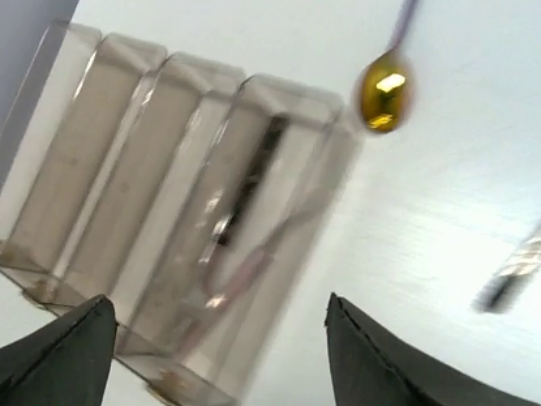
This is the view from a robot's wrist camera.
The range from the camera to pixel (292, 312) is 36.9cm.
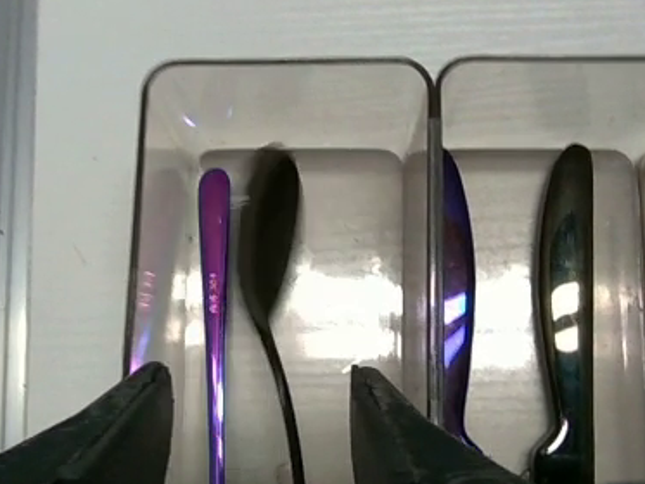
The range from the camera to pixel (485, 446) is 21.9cm.
